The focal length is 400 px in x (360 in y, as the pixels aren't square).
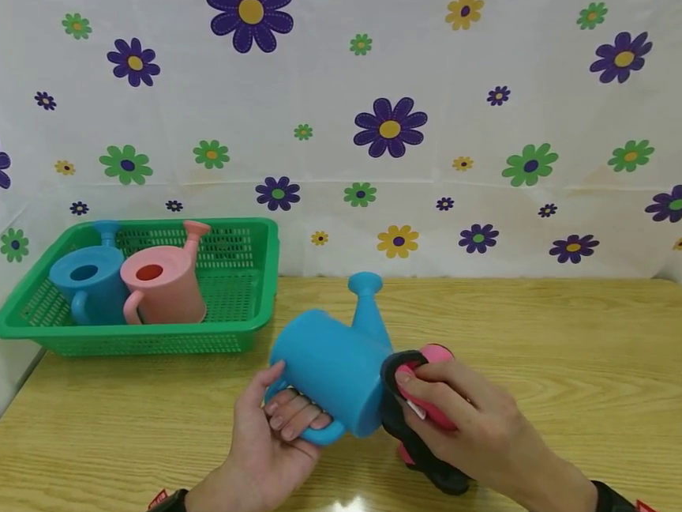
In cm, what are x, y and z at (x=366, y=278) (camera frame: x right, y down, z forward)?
(3.1, 3.1, 49.2)

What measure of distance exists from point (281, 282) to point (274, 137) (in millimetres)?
270

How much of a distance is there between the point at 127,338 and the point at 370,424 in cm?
32.3

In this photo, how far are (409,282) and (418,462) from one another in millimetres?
374

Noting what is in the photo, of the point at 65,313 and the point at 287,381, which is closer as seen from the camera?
the point at 287,381

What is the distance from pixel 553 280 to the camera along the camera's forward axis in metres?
0.720

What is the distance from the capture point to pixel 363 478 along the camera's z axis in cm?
43.4

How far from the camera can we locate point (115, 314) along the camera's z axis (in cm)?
53.2

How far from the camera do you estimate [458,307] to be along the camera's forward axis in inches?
25.83

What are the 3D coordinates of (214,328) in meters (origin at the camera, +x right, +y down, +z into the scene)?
(-0.155, 0.098, 0.481)

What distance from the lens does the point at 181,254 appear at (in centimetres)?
54.9

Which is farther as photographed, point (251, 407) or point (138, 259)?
point (138, 259)

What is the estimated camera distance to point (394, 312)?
658mm

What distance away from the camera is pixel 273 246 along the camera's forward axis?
595mm

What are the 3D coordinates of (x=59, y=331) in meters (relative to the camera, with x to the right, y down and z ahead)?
(-0.342, 0.102, 0.462)

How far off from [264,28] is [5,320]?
1.646 ft

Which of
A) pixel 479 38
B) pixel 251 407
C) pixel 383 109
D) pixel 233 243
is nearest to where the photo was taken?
pixel 251 407

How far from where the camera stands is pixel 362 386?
15.05 inches

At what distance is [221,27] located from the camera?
469 mm

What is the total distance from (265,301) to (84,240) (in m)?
0.342

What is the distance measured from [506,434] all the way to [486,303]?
1.249 ft

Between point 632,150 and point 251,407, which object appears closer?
point 251,407

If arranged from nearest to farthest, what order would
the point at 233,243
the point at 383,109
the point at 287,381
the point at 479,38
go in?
the point at 287,381 → the point at 479,38 → the point at 383,109 → the point at 233,243
